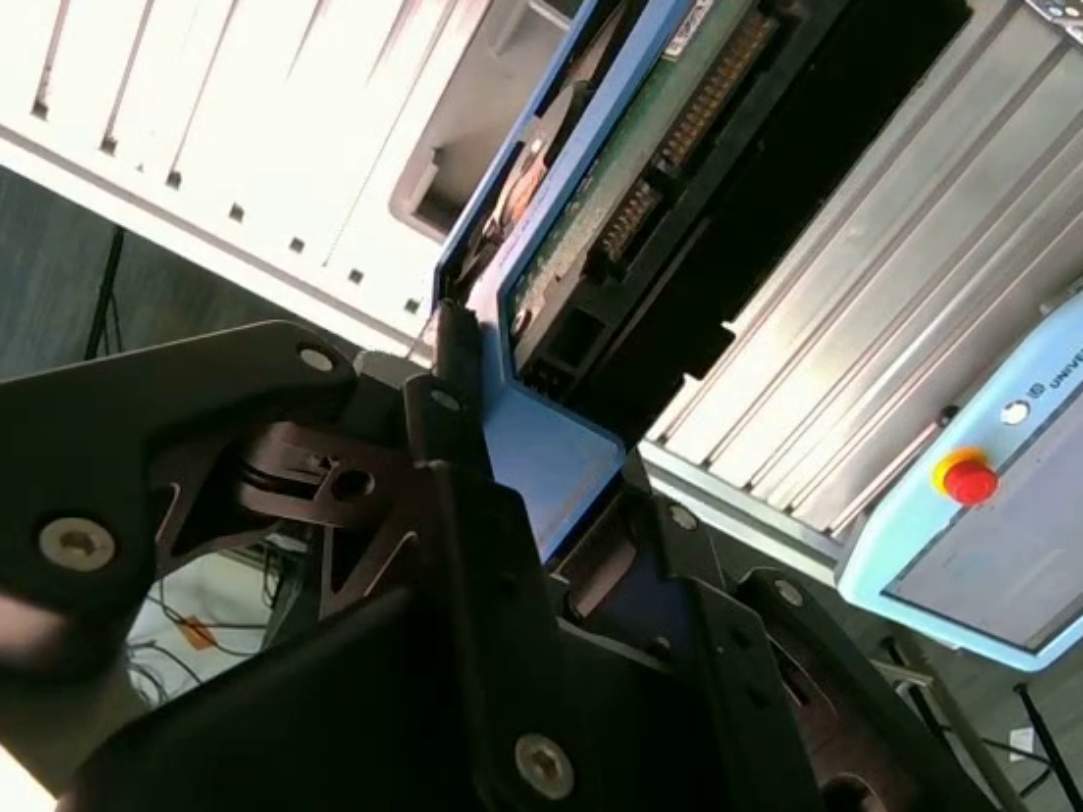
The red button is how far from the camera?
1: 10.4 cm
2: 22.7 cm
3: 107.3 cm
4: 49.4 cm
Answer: 4
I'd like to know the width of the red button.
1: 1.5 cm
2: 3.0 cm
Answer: 2
